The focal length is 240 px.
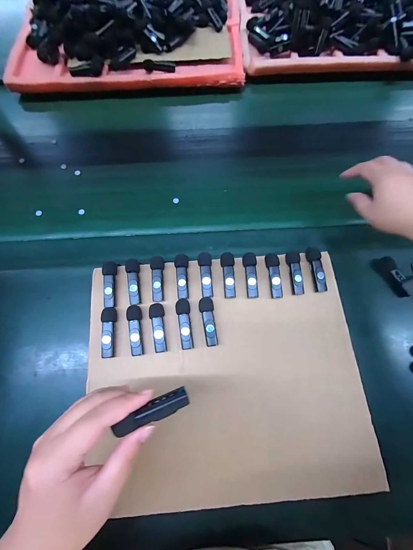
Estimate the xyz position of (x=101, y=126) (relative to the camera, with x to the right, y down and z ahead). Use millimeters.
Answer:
(-260, -368, 601)

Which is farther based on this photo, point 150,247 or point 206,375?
point 150,247

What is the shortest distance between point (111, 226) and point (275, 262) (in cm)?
28.1

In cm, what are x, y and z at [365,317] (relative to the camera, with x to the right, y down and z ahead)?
(26.4, 7.0, 40.4)

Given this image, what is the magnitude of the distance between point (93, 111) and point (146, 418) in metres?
0.67

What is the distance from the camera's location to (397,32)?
1.641 ft

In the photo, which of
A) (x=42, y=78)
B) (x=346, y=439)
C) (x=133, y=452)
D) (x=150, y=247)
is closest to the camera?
(x=133, y=452)

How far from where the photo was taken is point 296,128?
50.8 centimetres

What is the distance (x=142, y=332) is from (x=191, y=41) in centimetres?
61.9

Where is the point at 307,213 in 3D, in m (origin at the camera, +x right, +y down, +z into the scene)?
(0.175, -0.108, 0.422)

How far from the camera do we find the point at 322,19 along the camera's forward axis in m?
0.50

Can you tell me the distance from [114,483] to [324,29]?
0.79m

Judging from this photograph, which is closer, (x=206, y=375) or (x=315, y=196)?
(x=206, y=375)

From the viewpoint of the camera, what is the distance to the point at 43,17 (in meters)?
0.52

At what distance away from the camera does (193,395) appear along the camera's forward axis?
0.30m

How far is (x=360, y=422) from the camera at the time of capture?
294mm

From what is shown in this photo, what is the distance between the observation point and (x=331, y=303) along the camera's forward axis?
0.34m

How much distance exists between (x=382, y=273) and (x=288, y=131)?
33.1cm

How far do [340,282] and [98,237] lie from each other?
420mm

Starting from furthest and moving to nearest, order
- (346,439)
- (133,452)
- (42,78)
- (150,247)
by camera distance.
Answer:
(42,78), (150,247), (346,439), (133,452)

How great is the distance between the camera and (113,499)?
0.582 ft

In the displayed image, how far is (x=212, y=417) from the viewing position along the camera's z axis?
296 mm

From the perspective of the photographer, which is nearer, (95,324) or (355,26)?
(95,324)
